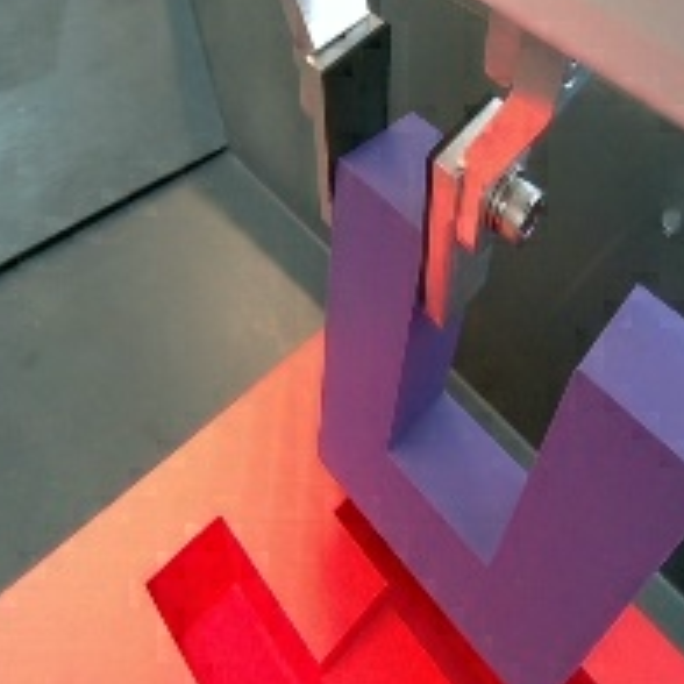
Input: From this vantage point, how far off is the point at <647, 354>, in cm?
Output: about 11 centimetres
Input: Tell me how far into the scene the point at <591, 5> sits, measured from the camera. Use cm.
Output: about 7 centimetres
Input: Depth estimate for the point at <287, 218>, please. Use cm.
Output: about 41 centimetres
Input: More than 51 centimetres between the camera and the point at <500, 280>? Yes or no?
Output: no
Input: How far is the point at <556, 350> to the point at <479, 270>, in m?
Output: about 0.16 metres
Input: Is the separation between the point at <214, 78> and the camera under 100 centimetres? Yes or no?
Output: yes
